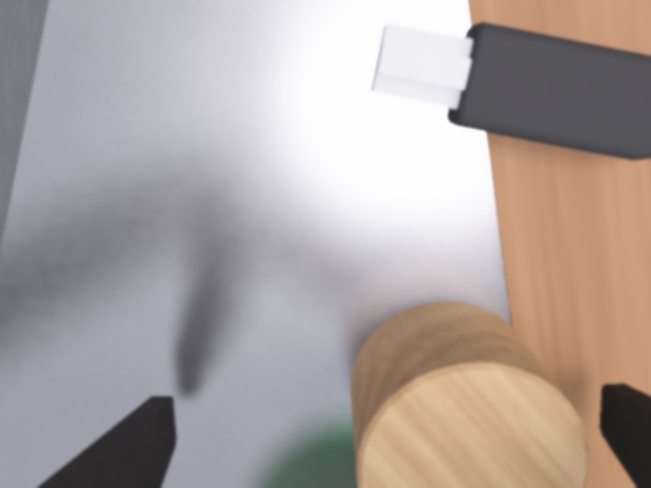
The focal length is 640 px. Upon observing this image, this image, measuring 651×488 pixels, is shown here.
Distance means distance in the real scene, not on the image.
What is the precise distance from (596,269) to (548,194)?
0.061 ft

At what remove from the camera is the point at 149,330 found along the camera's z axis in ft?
0.431

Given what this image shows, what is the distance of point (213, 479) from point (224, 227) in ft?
0.188

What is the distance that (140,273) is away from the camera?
0.421 ft

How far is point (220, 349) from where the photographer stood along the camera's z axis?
0.133m

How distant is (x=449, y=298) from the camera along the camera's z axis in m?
0.130

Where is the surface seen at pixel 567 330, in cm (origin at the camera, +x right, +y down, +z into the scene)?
(5.0, 1.8, 13.1)

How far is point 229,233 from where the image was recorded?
126 millimetres

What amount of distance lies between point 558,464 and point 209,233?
0.247 ft

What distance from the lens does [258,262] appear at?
0.419ft

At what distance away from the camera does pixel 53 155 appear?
12.2cm

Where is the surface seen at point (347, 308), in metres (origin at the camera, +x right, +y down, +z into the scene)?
(0.005, 0.013, 0.130)

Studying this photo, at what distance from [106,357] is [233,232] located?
0.126 feet

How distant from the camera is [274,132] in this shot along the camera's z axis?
0.121 metres

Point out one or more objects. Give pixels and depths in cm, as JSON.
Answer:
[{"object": "cylinder", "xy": [460, 407], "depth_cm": 10.2}, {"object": "plug", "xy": [540, 87], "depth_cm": 10.6}]
